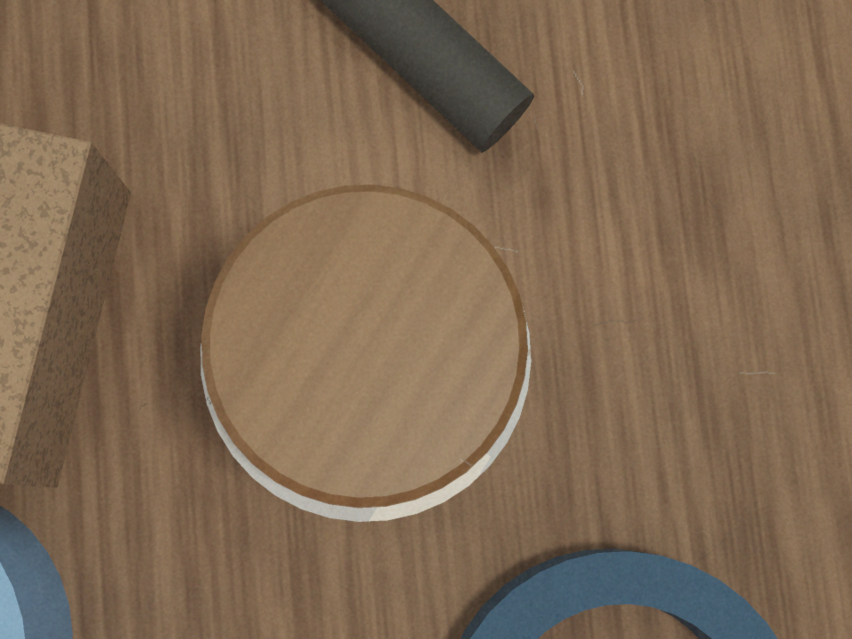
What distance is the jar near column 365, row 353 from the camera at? 23.5 cm
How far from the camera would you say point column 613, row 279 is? 38.7 cm
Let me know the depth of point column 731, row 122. 39.7 cm
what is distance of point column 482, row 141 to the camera 37.4 cm
